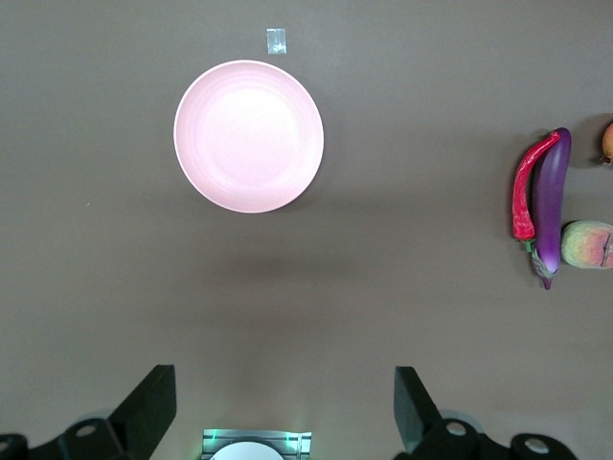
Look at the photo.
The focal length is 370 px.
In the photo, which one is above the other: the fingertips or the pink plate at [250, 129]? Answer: the pink plate at [250, 129]
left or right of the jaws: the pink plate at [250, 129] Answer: left
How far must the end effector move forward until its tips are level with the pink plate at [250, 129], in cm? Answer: about 36.3 cm
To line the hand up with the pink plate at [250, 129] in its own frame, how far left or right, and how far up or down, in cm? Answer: left 7.2 cm; up 17.5 cm
